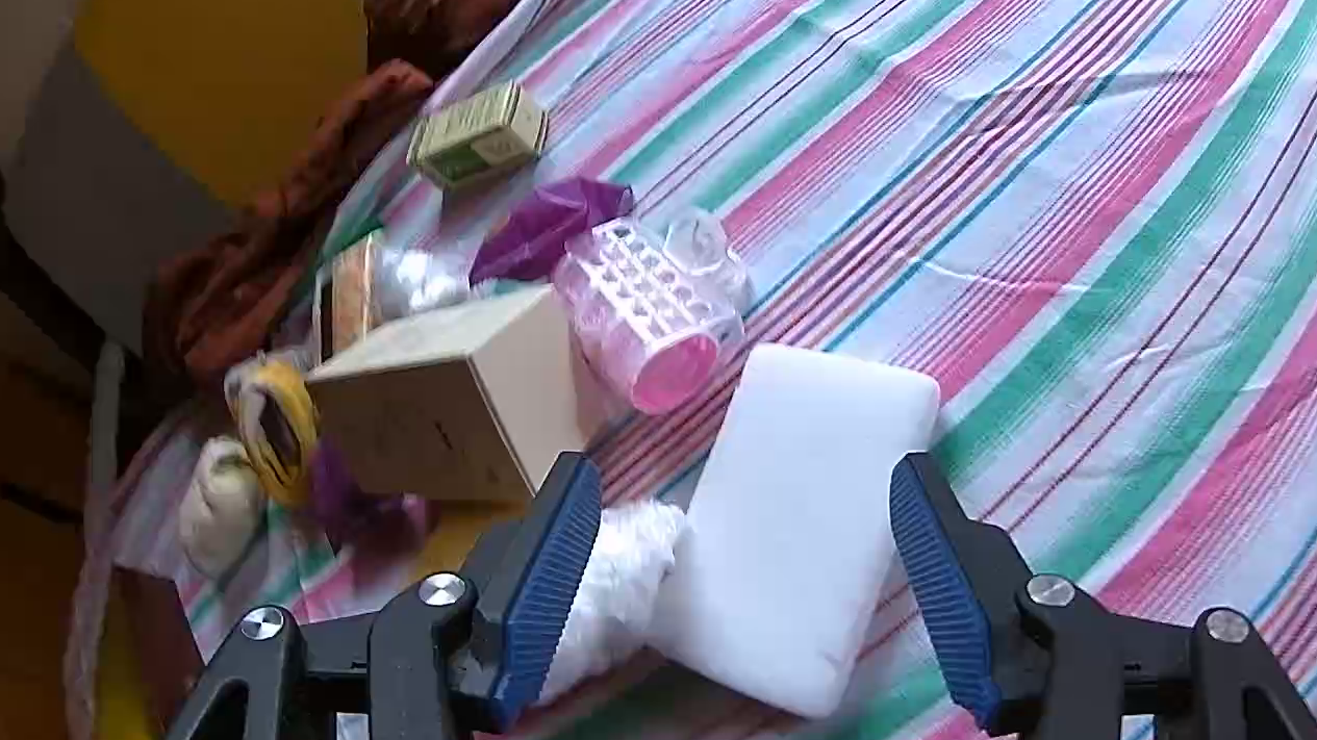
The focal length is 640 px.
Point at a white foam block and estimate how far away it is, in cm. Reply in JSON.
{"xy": [800, 524], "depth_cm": 15.8}
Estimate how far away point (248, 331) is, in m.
0.309
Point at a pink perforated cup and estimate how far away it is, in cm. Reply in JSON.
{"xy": [655, 323], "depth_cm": 19.3}
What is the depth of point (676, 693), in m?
0.163
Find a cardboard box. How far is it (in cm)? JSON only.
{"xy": [447, 399], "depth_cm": 17.0}
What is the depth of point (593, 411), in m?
0.205
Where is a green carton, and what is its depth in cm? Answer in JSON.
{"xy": [477, 141], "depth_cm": 29.0}
